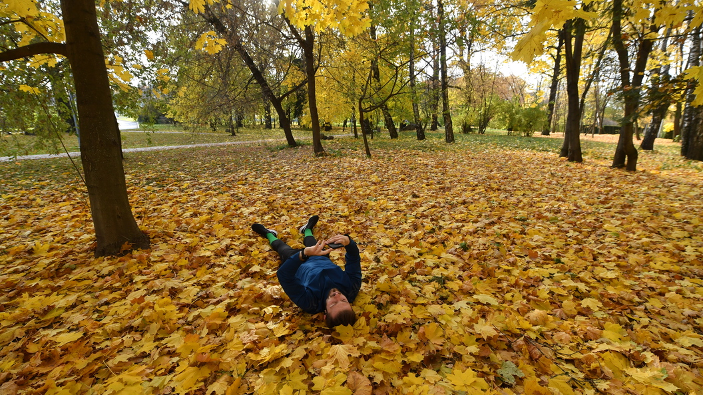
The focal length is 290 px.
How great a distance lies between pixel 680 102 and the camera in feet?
15.2

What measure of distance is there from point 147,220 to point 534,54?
517cm

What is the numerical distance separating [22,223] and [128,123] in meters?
56.3

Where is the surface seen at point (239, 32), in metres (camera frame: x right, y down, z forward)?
(-3.35, -4.95, 8.63)

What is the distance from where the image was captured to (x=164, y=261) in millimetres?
3314

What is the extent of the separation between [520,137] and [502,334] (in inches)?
908

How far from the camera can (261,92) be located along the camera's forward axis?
1264 centimetres

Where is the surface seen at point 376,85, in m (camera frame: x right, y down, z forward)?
(1.33, -6.00, 15.44)

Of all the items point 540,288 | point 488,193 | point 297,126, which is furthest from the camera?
point 297,126

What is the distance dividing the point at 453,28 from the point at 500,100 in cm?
2193

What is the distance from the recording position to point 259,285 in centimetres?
295

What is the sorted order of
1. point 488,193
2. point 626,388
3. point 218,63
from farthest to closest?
1. point 218,63
2. point 488,193
3. point 626,388

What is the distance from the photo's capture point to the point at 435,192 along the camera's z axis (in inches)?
238

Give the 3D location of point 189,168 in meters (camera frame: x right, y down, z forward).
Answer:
(-4.95, -0.88, 8.82)

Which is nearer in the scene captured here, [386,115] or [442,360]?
[442,360]

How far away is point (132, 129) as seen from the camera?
3200 centimetres

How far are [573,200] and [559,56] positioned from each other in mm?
12880

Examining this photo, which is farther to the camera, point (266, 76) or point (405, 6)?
point (266, 76)

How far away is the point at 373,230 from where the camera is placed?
4.35m

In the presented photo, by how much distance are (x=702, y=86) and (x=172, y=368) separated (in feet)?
13.4

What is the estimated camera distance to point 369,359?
2062 millimetres

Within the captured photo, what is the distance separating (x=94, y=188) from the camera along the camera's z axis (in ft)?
10.4

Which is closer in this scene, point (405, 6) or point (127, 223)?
point (127, 223)
